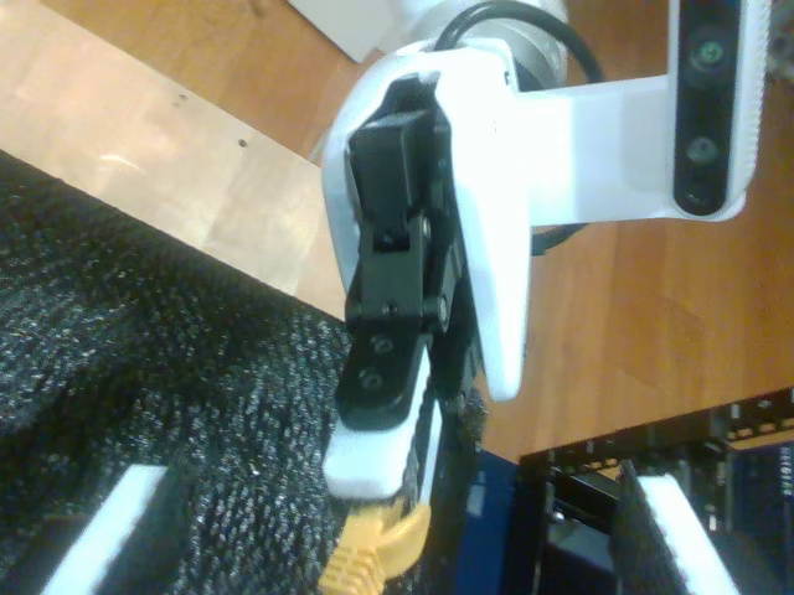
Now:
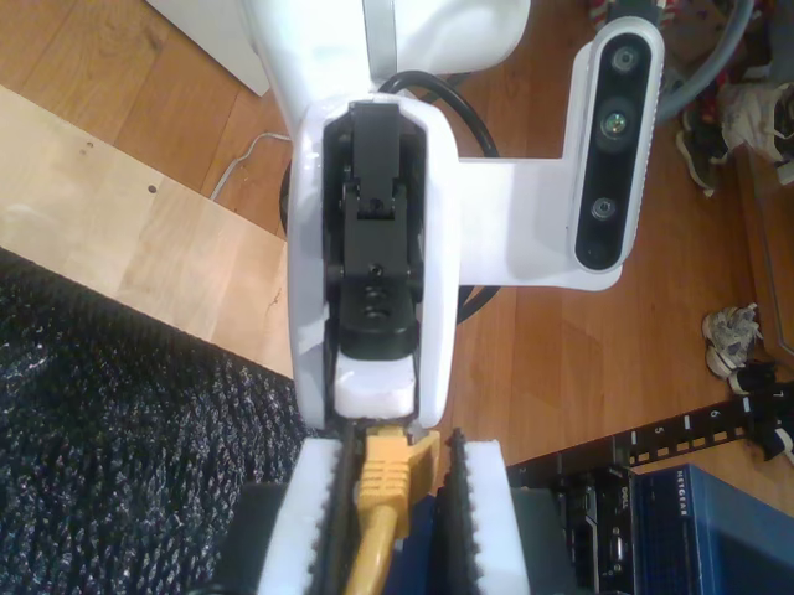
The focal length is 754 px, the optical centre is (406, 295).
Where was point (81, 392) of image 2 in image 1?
[160, 338]
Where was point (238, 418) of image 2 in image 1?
[315, 371]
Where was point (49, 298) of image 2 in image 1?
[132, 243]
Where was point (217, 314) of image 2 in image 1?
[301, 269]
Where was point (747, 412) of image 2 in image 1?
out of view
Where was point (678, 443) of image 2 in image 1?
[784, 418]
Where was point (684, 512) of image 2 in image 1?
[787, 492]
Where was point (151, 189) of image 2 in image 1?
[242, 143]
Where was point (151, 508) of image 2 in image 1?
[227, 456]
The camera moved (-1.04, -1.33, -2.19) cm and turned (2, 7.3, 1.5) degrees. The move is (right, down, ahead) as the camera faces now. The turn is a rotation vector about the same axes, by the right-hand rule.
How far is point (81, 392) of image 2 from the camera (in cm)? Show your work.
Match in image 1: (160, 338)
Lens distortion: small
Corrected for the turn = (160, 338) rotated by (-2, -7.3, -1.5) degrees = (49, 376)
Disparity in x = 49 - 81 = -32 px
Pixels from centre = 49 - 406 = -357 px
Depth = (focal length * move right - pixels from centre * move ahead) / disparity = (754 * (-1.04) - (-357) * (-2.19)) / (-32) = (-784.16 - 781.83) / (-32) = -1565.99 / (-32) = 48.9 cm
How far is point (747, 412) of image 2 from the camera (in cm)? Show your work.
Match in image 1: out of view, so can't triangulate
Depth by eye ≈ 50.8 cm
